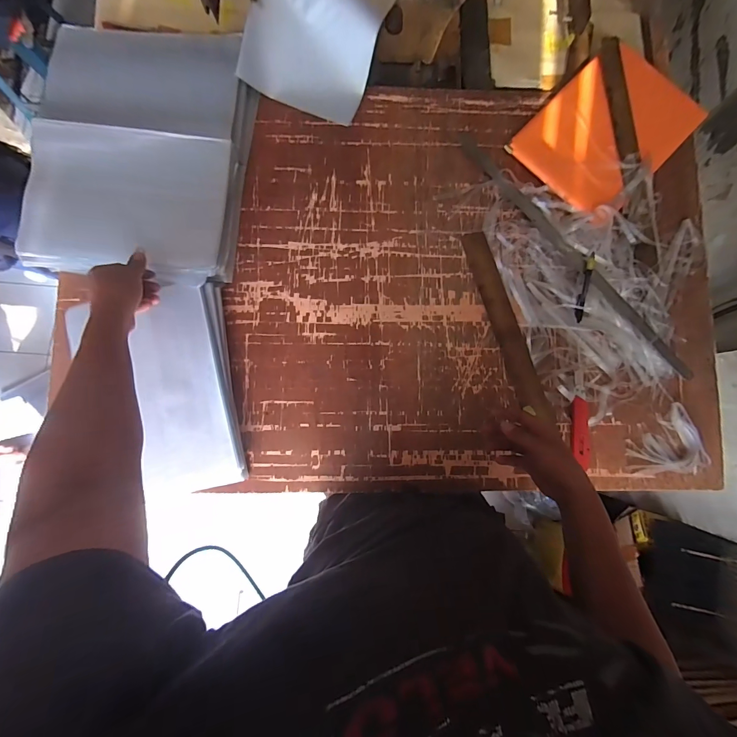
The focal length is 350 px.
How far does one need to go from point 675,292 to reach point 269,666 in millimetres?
851

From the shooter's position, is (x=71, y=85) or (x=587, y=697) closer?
(x=587, y=697)

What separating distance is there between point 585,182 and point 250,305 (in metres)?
0.67

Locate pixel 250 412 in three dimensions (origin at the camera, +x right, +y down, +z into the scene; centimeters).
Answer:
(-21.0, 7.9, 63.5)

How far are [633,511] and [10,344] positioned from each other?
97.88 inches

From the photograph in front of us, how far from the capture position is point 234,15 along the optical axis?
2.524 feet

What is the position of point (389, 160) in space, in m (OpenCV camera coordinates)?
(0.042, -0.405, 0.696)

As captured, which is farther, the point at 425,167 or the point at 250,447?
the point at 425,167

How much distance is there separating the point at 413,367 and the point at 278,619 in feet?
1.54

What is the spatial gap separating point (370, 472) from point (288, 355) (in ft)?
0.84

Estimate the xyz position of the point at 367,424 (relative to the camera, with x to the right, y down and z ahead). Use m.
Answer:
(-0.002, 0.102, 0.631)

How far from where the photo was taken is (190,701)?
0.17 m

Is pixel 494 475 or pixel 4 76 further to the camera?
pixel 4 76

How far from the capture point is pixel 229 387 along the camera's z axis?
2.023 ft

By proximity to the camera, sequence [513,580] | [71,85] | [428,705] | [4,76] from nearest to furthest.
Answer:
1. [428,705]
2. [513,580]
3. [71,85]
4. [4,76]

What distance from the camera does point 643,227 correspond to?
0.66 m

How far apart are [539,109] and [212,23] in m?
0.70

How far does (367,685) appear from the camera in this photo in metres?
0.19

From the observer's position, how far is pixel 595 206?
2.194ft

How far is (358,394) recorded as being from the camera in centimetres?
63.5

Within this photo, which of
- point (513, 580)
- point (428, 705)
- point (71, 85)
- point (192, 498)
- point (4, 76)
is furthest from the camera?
point (4, 76)

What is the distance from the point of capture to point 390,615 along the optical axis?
235 mm

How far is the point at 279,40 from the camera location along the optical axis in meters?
0.67
